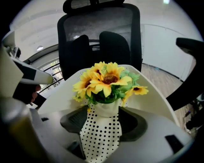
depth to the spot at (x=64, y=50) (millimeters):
200
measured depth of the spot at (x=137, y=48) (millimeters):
161
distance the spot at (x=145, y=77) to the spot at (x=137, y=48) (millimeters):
152
